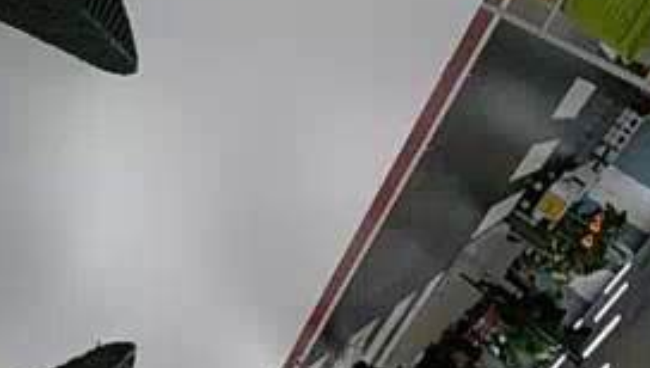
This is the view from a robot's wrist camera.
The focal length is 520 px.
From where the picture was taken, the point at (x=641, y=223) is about 10.08 m away.
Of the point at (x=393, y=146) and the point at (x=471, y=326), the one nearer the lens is the point at (x=393, y=146).
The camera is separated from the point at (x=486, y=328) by 9.38 m.
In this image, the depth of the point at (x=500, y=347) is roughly 9.36 m.
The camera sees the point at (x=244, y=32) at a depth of 0.28 m.
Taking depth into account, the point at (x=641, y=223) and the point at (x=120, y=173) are 11.78 m apart.
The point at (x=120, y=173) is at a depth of 0.27 m.
